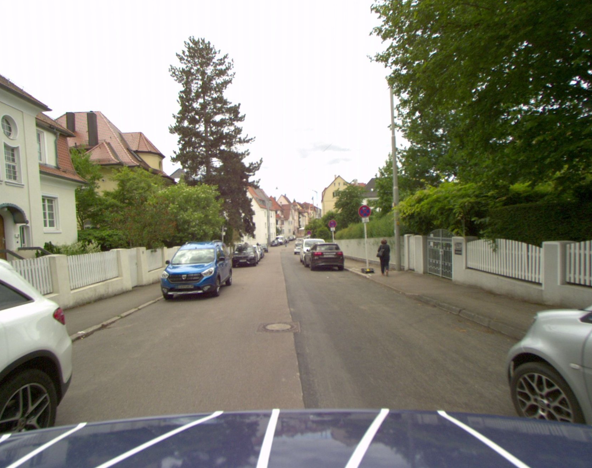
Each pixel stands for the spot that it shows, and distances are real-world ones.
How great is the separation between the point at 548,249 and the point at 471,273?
101 inches

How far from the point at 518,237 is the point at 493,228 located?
652 millimetres

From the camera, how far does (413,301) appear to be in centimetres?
944

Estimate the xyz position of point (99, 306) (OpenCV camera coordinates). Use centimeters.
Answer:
(-612, 224, 956)

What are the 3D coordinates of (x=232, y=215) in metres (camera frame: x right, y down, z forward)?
(-6.43, -1.84, 31.96)

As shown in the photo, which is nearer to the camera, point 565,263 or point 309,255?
point 565,263

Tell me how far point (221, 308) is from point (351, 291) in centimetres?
503

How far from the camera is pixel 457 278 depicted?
10.7 meters

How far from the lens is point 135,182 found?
21.6m

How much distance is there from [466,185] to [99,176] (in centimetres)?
2144

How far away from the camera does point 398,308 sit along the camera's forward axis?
28.7 ft

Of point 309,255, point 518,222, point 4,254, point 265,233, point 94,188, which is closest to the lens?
point 518,222

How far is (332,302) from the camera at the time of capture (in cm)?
944

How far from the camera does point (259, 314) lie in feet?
25.1

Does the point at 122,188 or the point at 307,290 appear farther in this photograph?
the point at 122,188

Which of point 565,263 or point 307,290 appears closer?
point 565,263

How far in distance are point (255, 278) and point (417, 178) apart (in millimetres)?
10100

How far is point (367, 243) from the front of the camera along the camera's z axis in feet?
72.2

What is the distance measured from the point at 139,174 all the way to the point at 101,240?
20.0 ft

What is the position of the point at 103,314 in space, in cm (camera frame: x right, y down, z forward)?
(-511, 213, 817)

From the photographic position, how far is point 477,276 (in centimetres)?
976

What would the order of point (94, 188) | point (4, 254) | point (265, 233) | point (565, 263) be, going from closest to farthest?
point (565, 263)
point (4, 254)
point (94, 188)
point (265, 233)

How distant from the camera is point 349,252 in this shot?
27.5 metres
